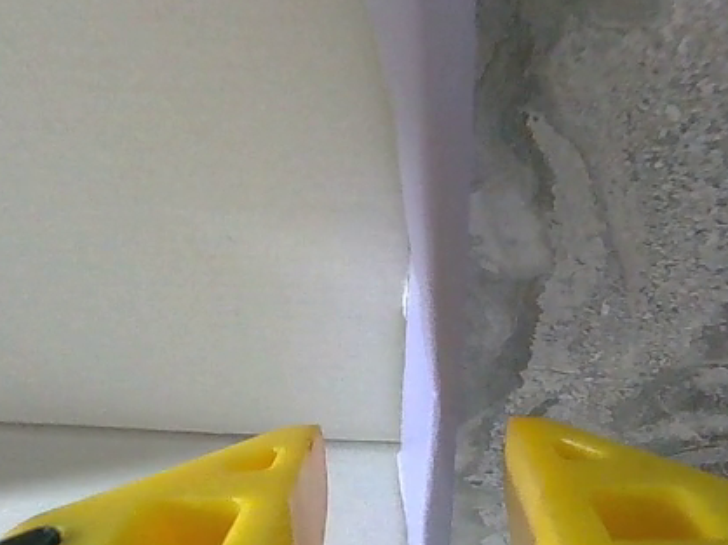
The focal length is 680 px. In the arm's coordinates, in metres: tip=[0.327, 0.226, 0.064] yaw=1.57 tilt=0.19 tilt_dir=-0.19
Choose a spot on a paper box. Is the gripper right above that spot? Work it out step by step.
Paper box: at (159, 89)
Spot straight below the gripper: (420, 229)
Error right in the picture ≈ -0.045 m
Error up in the picture ≈ 0.030 m
Picture right, in the arm's axes = (cos(yaw), sin(yaw)) = (cos(1.57), sin(1.57)) = (0.001, 1.000)
Picture up, in the arm's axes = (-sin(yaw), cos(yaw)) = (-1.000, 0.001)
Move = error right · picture right + error up · picture up = -0.045 · (0.001, 1.000) + 0.030 · (-1.000, 0.001) = (-0.030, -0.045) m
New position = tip + move = (0.327, 0.226) + (-0.030, -0.045) = (0.297, 0.181) m
Length of the move = √((-0.030)² + (-0.045)²) = 0.054 m
Lined up (within 0.02 m)? 0.054 ≥ 0.02, so no
